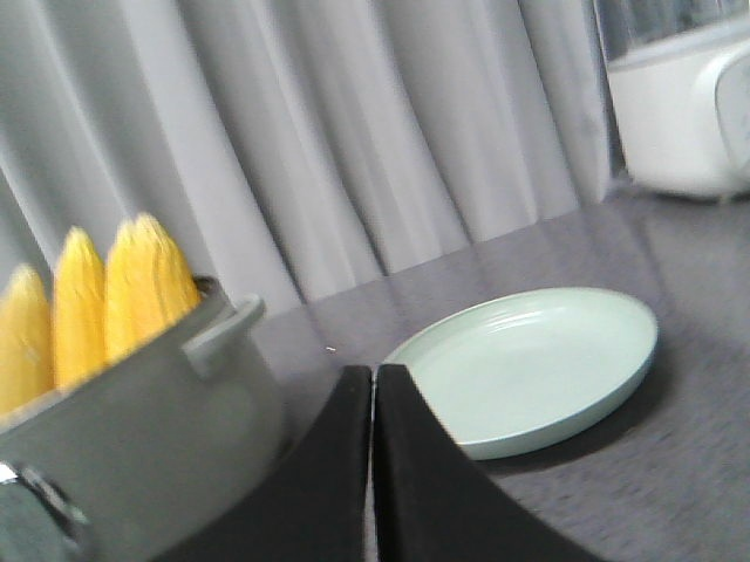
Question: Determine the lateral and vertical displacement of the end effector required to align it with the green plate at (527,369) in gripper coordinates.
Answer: 112 mm to the right, 146 mm down

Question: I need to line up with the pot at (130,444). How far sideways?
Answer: 134 mm to the left

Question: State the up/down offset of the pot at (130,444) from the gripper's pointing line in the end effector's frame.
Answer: 141 mm down

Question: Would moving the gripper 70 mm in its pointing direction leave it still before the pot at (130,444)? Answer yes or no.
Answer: Yes

